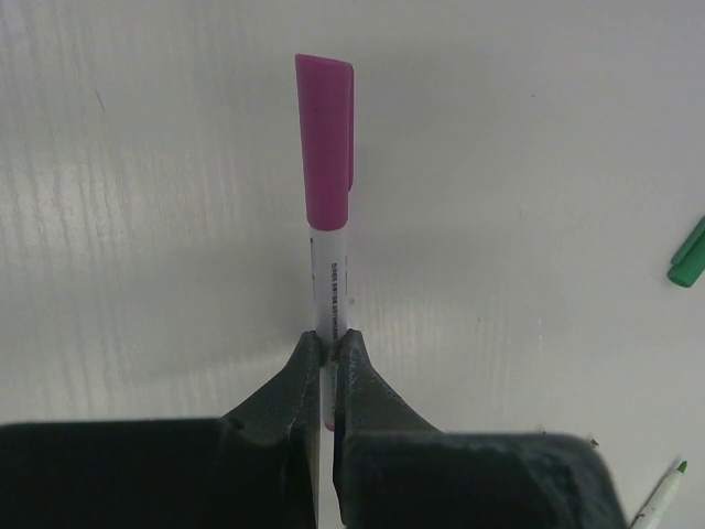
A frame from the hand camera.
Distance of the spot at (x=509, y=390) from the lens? 8.0in from the camera.
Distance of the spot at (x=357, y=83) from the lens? 6.0in from the camera.
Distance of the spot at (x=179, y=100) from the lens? 5.4in from the camera.
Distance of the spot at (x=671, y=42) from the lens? 7.3in from the camera.
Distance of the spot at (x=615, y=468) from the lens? 9.4in from the camera.
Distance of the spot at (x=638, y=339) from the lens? 8.8in from the camera.
